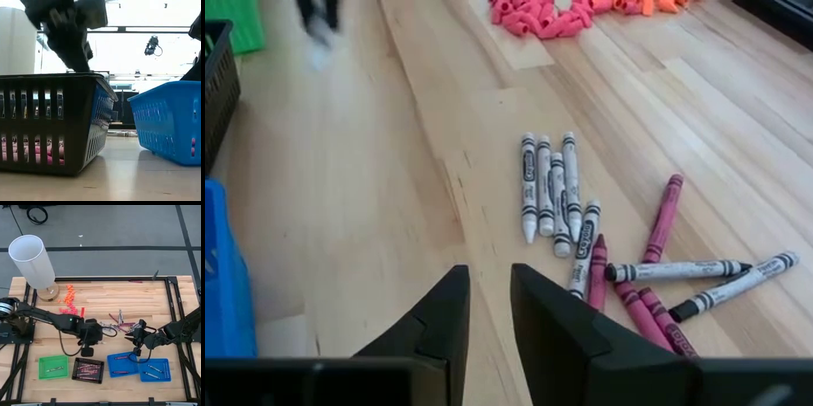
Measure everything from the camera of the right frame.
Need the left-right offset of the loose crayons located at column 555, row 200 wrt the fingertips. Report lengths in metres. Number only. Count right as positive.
0.050

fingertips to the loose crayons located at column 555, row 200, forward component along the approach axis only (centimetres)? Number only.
12.7

